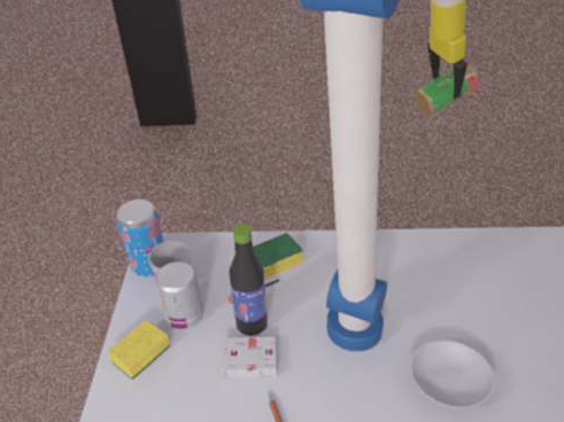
> Report the depth value at the sponge seen at (139, 349). (Unit: cm) Number only.
94.9
> How far does the camera sit from the box seen at (249, 357)? (Unit: cm) Number only.
94.6
> between point (131, 376) and point (317, 237) which is further from camera
point (317, 237)
> What depth does the camera see the can seen at (179, 295) at? (Unit: cm) Number only.
96.3
